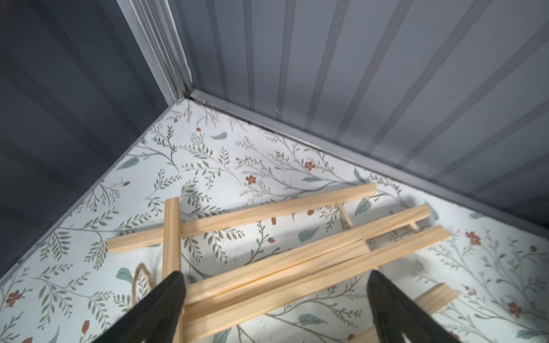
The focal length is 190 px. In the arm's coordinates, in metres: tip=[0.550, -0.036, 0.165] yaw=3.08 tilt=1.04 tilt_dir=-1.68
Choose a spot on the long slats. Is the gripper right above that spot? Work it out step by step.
Long slats: at (275, 267)
Where the gripper would land: (266, 291)
Error right in the picture ≈ 0.010 m
Error up in the picture ≈ 0.022 m
Picture right, in the arm's axes = (cos(yaw), sin(yaw)) = (cos(3.08), sin(3.08)) = (-0.998, 0.062)
Picture up, in the arm's axes = (-sin(yaw), cos(yaw)) = (-0.062, -0.998)
Move = error right · picture right + error up · picture up = 0.010 · (-0.998, 0.062) + 0.022 · (-0.062, -0.998) = (-0.011, -0.021) m
Target = tip + move = (0.550, -0.036) + (-0.011, -0.021) = (0.539, -0.057) m
Length of the move = √((-0.011)² + (-0.021)²) = 0.024 m
Lined up (within 0.02 m)? 0.024 ≥ 0.02, so no
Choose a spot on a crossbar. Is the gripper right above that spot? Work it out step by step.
Crossbar: at (171, 238)
Where the gripper would land: (266, 291)
Error right in the picture ≈ -0.100 m
Error up in the picture ≈ 0.045 m
Picture right, in the arm's axes = (cos(yaw), sin(yaw)) = (cos(3.08), sin(3.08)) = (-0.998, 0.062)
Picture up, in the arm's axes = (-sin(yaw), cos(yaw)) = (-0.062, -0.998)
Move = error right · picture right + error up · picture up = -0.100 · (-0.998, 0.062) + 0.045 · (-0.062, -0.998) = (0.097, -0.051) m
Target = tip + move = (0.550, -0.036) + (0.097, -0.051) = (0.647, -0.087) m
Length of the move = √(0.097² + (-0.051)²) = 0.110 m
Lined up (within 0.02 m)? 0.110 ≥ 0.02, so no
